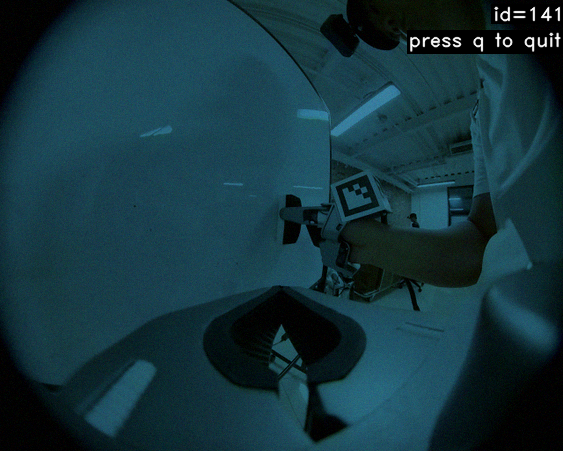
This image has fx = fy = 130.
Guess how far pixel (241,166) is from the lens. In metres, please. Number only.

0.212

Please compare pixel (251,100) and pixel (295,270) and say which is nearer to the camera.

pixel (251,100)

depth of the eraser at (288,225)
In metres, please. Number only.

0.283

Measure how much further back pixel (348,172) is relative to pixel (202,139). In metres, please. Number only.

2.854

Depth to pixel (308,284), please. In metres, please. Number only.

0.483

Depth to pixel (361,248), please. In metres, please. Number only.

0.189

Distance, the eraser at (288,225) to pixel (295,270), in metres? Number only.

0.178

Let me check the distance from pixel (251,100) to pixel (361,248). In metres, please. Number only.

0.342

